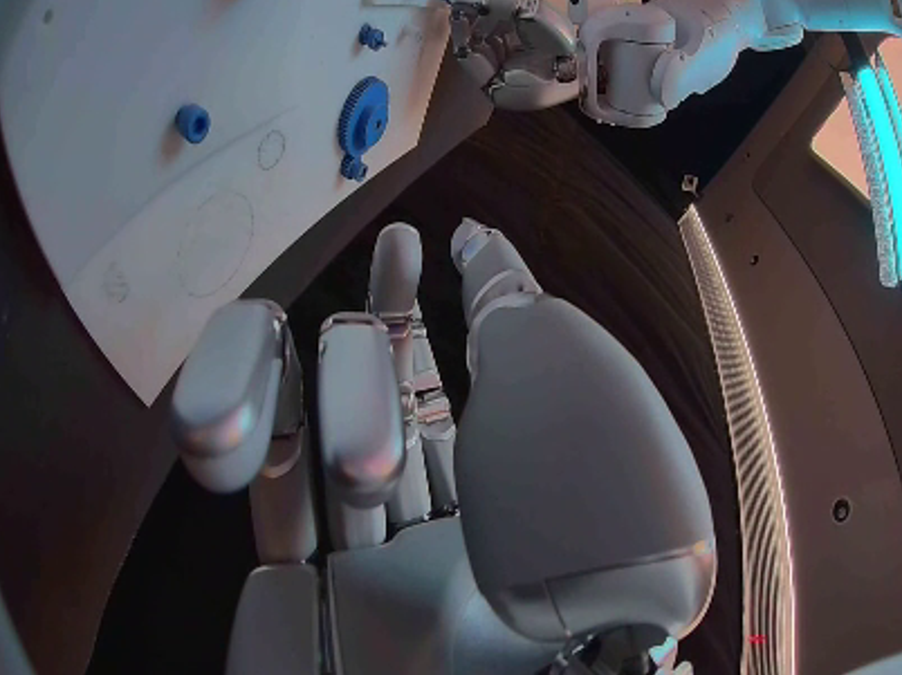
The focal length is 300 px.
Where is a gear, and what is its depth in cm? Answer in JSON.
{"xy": [364, 113], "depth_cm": 21.9}
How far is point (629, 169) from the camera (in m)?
2.299
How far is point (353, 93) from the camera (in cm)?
20.6
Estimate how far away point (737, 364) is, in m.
1.295
